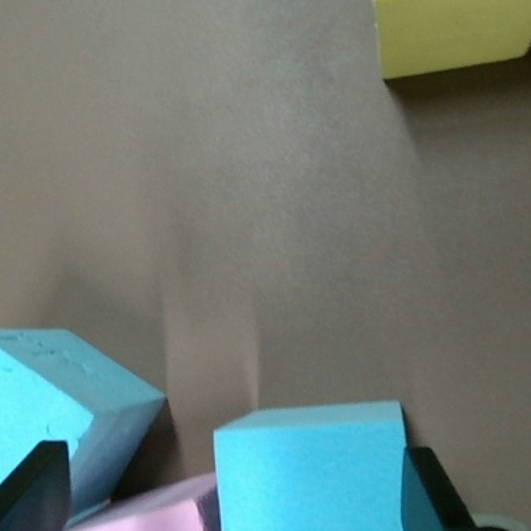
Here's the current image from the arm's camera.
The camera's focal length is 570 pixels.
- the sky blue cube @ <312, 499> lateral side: right
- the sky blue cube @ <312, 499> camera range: 0.170 meters
